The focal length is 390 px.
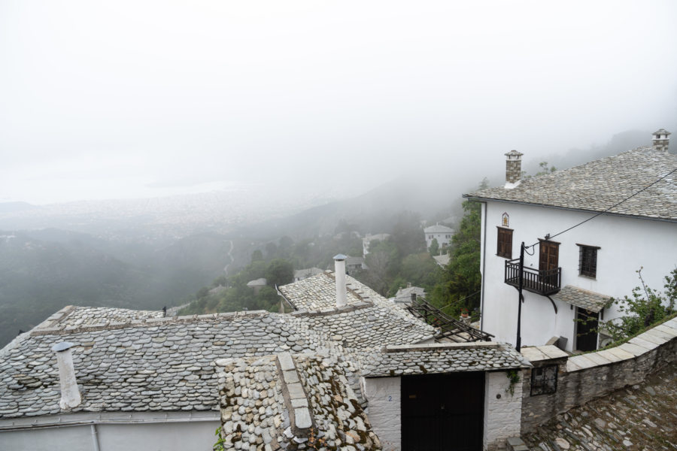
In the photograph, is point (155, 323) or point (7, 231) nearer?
point (155, 323)

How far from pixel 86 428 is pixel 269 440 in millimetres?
6006

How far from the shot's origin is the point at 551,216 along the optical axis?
13117 mm

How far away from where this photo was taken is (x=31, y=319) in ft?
143

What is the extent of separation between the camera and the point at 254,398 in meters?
4.98

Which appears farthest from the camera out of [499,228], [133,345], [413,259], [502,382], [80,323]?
[413,259]

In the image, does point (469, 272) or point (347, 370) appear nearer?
point (347, 370)

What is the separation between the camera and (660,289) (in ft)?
32.9

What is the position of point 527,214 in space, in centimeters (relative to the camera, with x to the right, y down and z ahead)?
(681, -39, 1398)

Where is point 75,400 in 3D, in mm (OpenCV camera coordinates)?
(-5362, 3567, 7918)

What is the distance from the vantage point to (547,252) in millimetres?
13391

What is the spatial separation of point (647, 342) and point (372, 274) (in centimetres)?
5543

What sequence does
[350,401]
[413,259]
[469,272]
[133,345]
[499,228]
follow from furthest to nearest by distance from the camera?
[413,259] → [469,272] → [499,228] → [133,345] → [350,401]

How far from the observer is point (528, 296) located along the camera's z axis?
47.0 feet

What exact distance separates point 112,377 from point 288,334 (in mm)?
4031

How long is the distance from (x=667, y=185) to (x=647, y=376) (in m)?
6.92

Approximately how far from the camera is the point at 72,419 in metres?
7.76

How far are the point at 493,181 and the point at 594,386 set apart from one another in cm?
7586

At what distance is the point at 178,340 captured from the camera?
31.6 feet

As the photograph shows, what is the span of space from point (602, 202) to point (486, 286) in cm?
609

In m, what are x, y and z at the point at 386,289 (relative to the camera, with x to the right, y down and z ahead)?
(7.17, 9.55, 58.31)

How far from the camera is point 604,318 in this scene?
11.4 m

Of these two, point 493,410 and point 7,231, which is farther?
point 7,231
